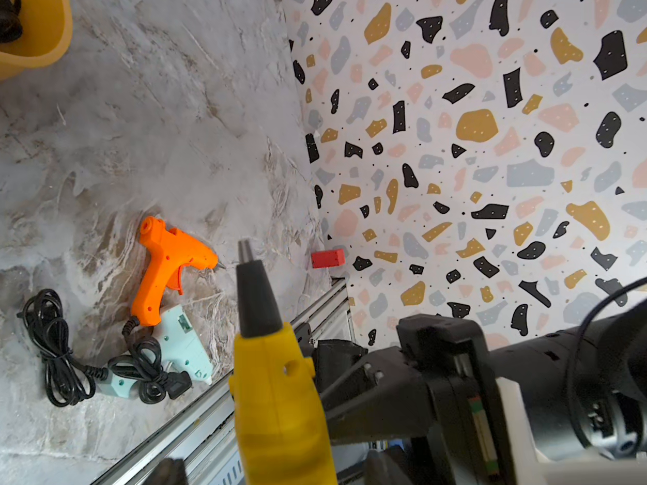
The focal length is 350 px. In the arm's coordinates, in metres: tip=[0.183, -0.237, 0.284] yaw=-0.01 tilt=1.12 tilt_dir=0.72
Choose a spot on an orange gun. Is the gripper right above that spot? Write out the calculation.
Orange gun: at (175, 249)
Spot straight below the gripper: (272, 472)
Offset right in the image ≈ 0.167 m, ignoring height (the point only appears left of the landing spot because of the viewpoint)
Offset up in the image ≈ 0.127 m
Image right, in the arm's axes = (cos(yaw), sin(yaw)) = (cos(-0.01), sin(-0.01)) = (1.000, -0.010)
Image up, in the arm's axes = (-sin(yaw), cos(yaw)) = (0.010, 1.000)
Move = offset right × image right + offset up × image up = 0.167 × (1.000, -0.010) + 0.127 × (0.010, 1.000) = (0.168, 0.125) m
Target = tip + move = (0.183, -0.237) + (0.168, 0.125) = (0.351, -0.112) m
Distance to move = √(0.168² + 0.125²) = 0.209 m
Lined up (within 0.02 m)? 0.209 ≥ 0.02, so no
